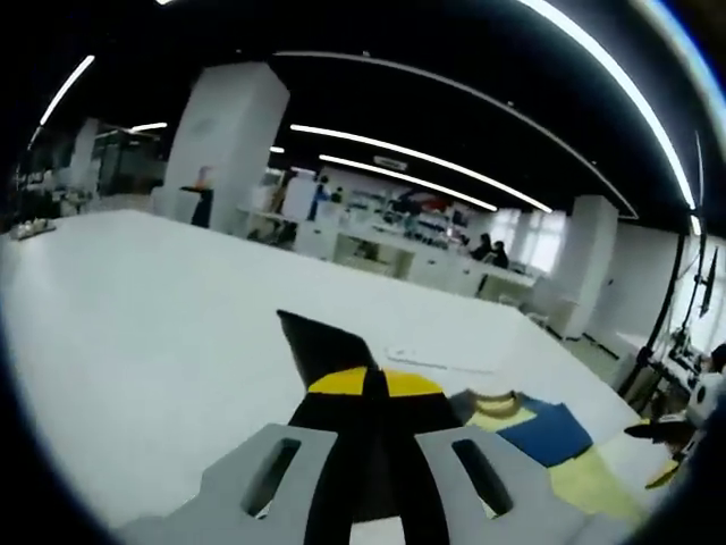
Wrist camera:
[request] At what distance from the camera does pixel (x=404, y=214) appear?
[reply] Approx. 5.915 metres
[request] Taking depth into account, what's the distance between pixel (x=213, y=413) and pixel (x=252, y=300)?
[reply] Approx. 0.332 metres
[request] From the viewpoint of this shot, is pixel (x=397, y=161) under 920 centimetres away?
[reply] Yes
